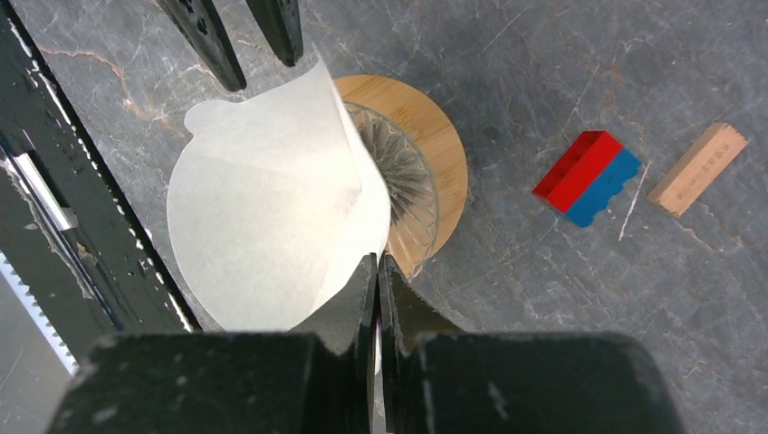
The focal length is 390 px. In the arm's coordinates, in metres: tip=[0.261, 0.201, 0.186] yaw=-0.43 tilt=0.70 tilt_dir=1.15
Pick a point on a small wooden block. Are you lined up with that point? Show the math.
Small wooden block: at (713, 151)
Spot straight below the gripper: (381, 198)
Gap right in the picture ≈ 0.256 m
Gap up in the picture ≈ 0.040 m
Picture right, in the arm's axes = (cos(yaw), sin(yaw)) = (cos(-0.43), sin(-0.43)) = (0.909, -0.417)
Picture up, in the arm's axes = (-sin(yaw), cos(yaw)) = (0.417, 0.909)
Move = gap right × picture right + gap up × picture up = 0.256 × (0.909, -0.417) + 0.040 × (0.417, 0.909) = (0.249, -0.070) m
Target = tip + move = (0.261, 0.201) + (0.249, -0.070) = (0.510, 0.131) m
Distance to move = √(0.249² + (-0.070)²) = 0.259 m
Lined up (within 0.02 m)? 0.259 ≥ 0.02, so no
